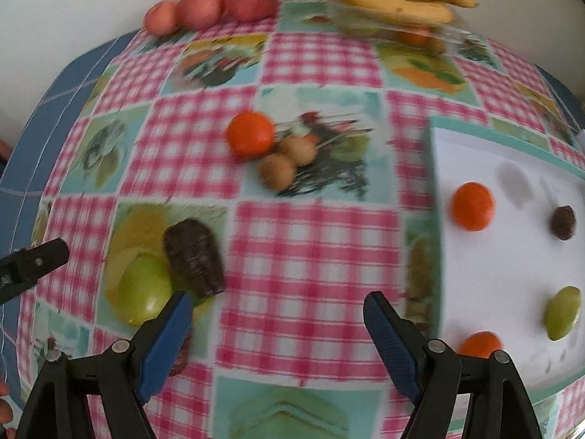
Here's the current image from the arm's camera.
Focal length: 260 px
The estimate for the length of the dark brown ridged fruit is 5.5cm.
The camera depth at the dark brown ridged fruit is 15.5cm.
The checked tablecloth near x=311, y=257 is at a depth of 17.1cm.
